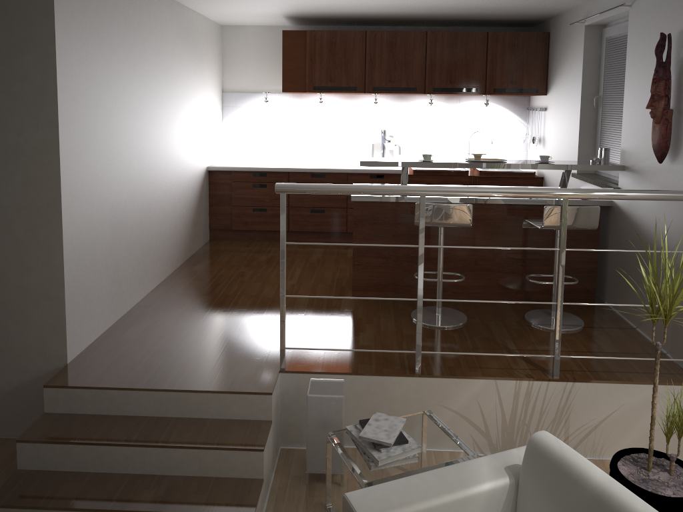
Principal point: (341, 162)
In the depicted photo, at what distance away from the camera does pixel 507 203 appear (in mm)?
4367

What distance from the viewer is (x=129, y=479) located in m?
2.77

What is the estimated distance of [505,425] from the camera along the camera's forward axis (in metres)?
3.23

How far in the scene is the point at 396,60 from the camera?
597cm

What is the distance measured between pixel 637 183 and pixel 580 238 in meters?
0.65

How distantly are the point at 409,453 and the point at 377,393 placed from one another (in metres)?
0.73

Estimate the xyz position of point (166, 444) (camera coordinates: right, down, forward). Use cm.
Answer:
(-84, 135, 280)

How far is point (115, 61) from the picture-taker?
3863 millimetres

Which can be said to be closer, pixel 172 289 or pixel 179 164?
pixel 172 289

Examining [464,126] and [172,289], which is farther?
[464,126]

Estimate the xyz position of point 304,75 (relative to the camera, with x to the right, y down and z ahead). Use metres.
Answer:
(-0.38, -0.91, 6.05)

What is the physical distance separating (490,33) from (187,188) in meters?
3.36

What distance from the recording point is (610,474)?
8.60ft

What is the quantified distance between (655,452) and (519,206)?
1955 millimetres

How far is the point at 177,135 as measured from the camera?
16.9 feet

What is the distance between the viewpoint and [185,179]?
541 centimetres

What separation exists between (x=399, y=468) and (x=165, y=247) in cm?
302

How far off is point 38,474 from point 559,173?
4.66m

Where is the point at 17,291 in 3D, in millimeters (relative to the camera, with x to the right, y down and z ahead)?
(-1816, 723, 3269)

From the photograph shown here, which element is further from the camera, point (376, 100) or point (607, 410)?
point (376, 100)

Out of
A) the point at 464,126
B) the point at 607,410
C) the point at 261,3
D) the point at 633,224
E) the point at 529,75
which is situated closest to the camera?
the point at 607,410

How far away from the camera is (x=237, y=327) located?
3.87 metres

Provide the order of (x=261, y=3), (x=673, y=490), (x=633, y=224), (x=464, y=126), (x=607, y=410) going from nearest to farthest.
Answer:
(x=673, y=490), (x=607, y=410), (x=633, y=224), (x=261, y=3), (x=464, y=126)
